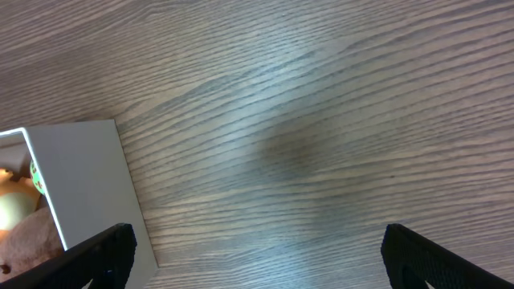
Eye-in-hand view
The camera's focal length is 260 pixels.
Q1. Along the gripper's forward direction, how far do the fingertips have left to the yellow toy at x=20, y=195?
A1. 0.146 metres

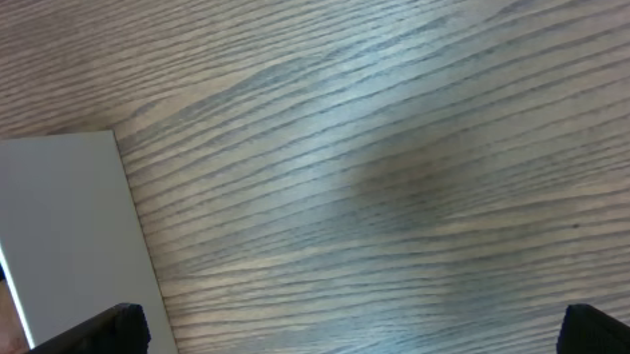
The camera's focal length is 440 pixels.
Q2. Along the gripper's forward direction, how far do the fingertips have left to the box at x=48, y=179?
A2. 0.132 metres

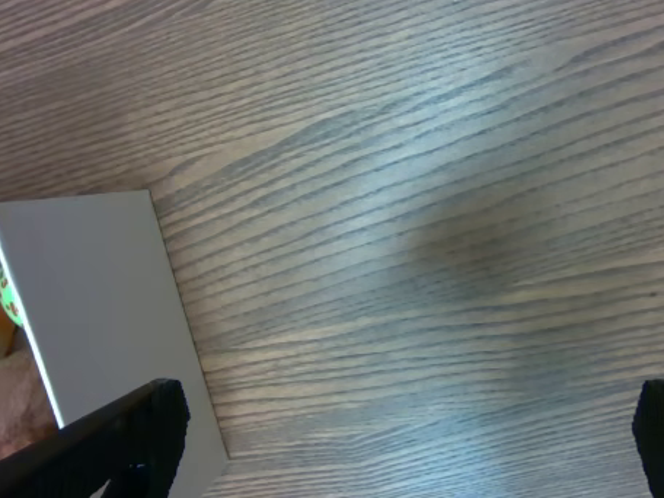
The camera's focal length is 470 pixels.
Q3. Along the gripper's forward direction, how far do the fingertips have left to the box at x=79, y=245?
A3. 0.131 metres

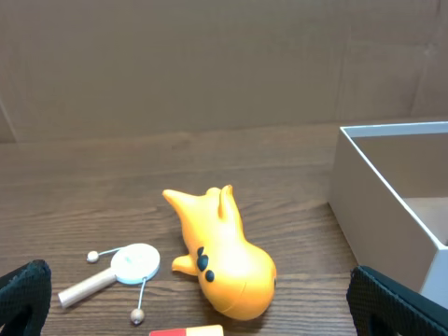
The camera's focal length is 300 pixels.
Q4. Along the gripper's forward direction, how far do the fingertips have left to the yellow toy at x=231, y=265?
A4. 0.108 metres

